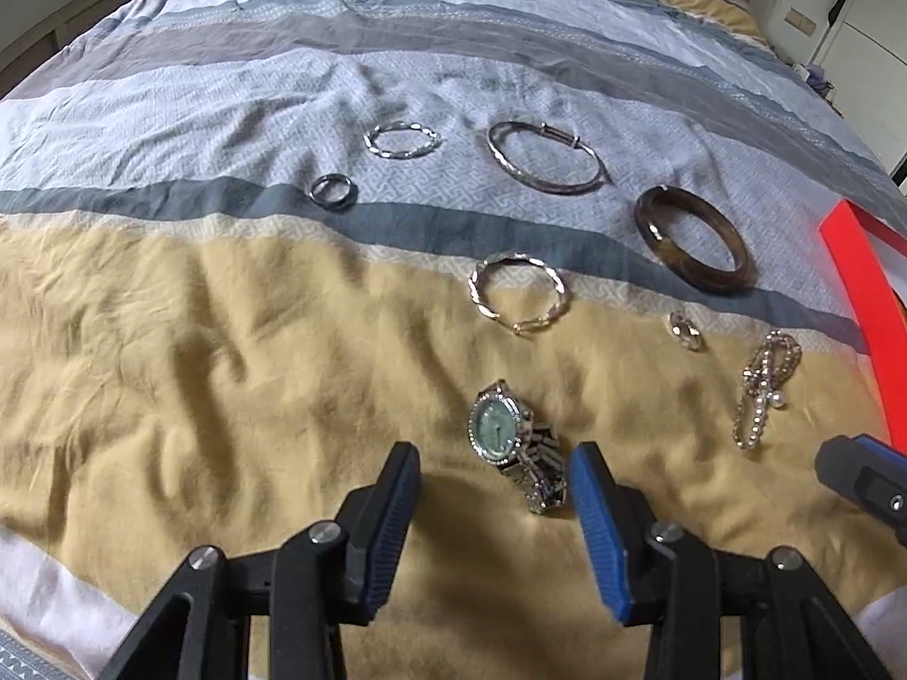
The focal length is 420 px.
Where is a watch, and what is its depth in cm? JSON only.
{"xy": [503, 436], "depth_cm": 13.0}
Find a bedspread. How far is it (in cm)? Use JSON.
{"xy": [187, 355], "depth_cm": 12.4}
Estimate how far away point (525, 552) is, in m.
0.12
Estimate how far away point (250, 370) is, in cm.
12.9
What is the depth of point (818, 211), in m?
0.28
